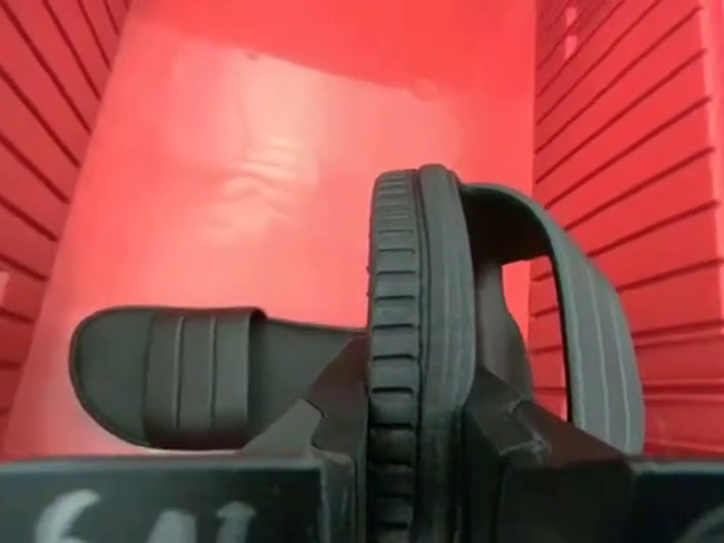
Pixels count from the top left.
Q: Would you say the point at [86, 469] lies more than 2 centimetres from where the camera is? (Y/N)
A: Y.
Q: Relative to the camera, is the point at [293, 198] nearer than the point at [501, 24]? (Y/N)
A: Y.
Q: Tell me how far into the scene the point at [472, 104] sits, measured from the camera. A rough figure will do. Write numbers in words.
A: Forty-eight centimetres.
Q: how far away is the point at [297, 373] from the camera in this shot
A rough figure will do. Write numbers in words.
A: Thirty-eight centimetres.
